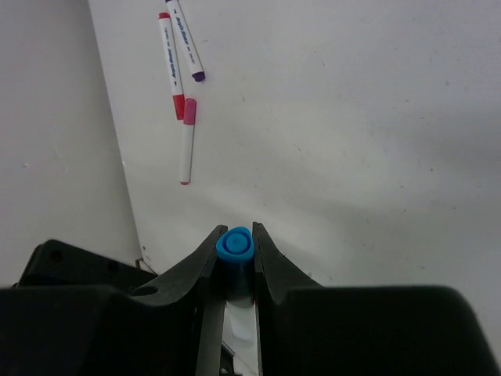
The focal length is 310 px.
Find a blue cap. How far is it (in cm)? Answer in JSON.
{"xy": [236, 244], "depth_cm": 11.3}
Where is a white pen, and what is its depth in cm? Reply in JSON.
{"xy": [193, 62], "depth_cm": 33.0}
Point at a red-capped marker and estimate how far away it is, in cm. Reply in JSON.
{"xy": [190, 105], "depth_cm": 35.8}
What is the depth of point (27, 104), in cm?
60.1
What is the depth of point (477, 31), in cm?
14.2
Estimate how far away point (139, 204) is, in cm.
64.1
